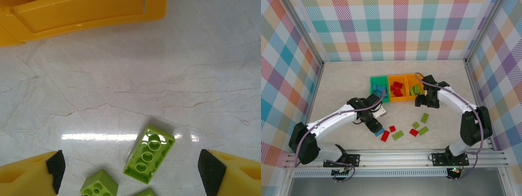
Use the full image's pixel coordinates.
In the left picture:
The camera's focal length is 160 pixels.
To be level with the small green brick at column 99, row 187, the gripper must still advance 5.0 cm.
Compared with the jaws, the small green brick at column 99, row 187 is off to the left.
